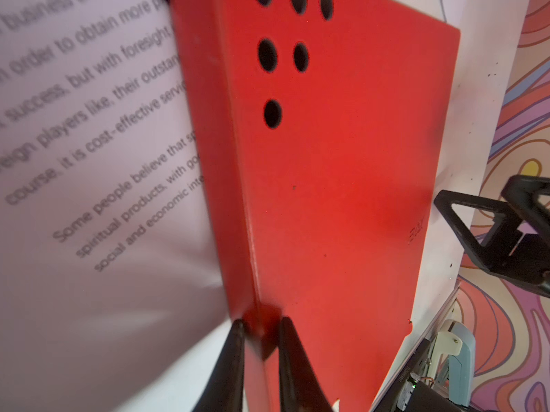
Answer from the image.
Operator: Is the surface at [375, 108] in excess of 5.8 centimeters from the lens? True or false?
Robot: True.
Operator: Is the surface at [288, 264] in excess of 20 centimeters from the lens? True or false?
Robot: False.
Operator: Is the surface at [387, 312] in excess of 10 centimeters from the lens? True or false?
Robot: True.
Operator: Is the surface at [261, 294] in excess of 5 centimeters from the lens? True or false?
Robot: True.
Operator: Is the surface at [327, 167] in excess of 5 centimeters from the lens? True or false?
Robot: True.
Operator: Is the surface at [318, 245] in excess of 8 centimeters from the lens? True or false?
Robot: True.
